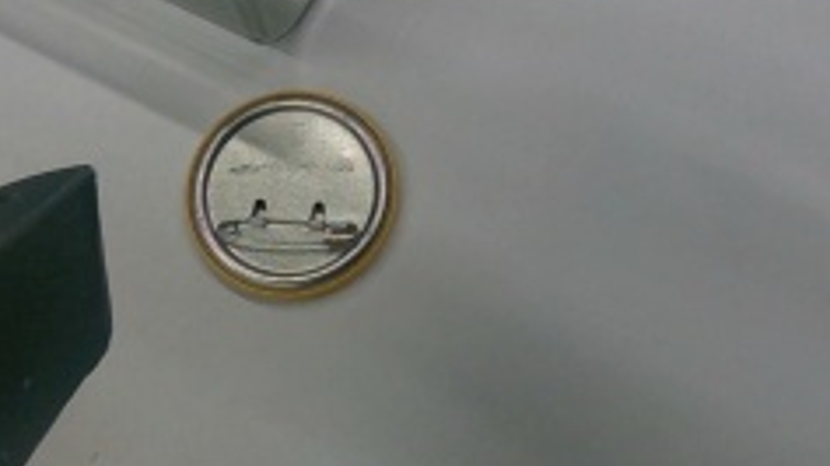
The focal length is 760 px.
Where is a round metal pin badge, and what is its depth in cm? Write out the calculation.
Pixel: (292, 190)
Endpoints: (292, 92), (292, 299)
Span in pixels = 299 − 92 = 207 px
Real span ≈ 4.4 cm
Depth = focal length × real span ÷ span in pixels = 760 × 4.4 ÷ 207 = 16.2 cm
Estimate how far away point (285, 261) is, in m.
0.156
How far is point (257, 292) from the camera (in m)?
0.154
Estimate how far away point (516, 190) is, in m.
0.161
